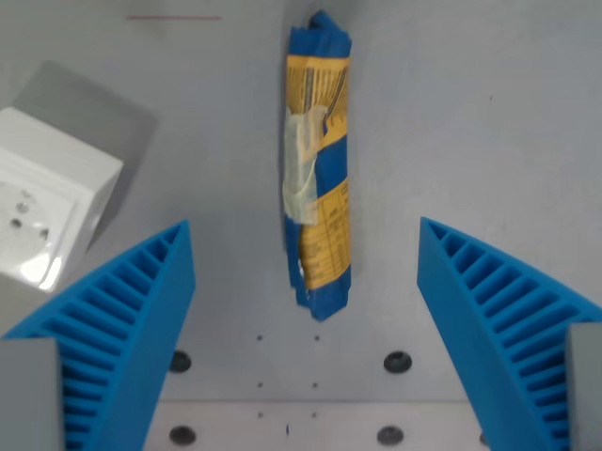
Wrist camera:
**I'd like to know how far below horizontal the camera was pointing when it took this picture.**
67°.

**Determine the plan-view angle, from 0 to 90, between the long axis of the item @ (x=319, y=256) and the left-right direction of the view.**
87°.

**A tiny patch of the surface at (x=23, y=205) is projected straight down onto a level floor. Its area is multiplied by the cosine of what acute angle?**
15°.

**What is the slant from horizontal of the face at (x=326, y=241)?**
39°.

